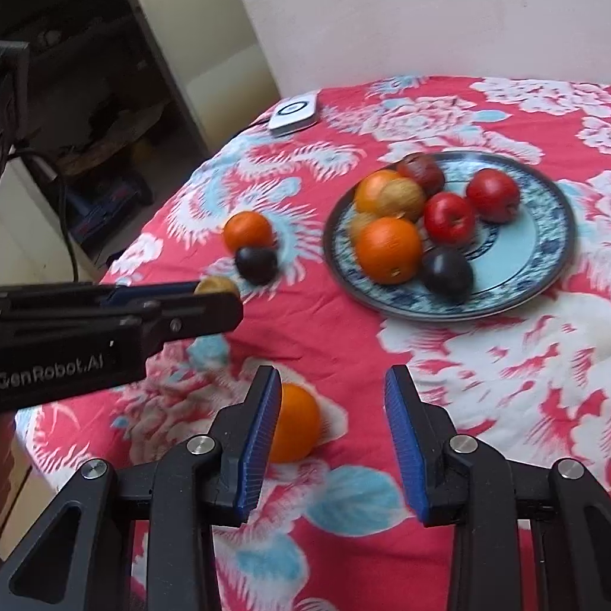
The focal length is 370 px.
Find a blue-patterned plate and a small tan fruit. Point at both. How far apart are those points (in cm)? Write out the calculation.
Blue-patterned plate: at (516, 259), depth ≈ 17.7 cm
Small tan fruit: at (401, 197), depth ≈ 18.2 cm
Difference in the image plane ≈ 7.0 cm
Depth difference = 18.2 - 17.7 = 0.5 cm
Distance = √(difference in the image plane² + depth difference²) = √(7.0² + 0.5²) = 7.0 cm
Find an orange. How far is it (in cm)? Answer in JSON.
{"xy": [299, 420], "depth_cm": 13.1}
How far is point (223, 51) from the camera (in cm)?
134.8
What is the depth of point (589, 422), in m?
0.112
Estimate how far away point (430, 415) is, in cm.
9.4
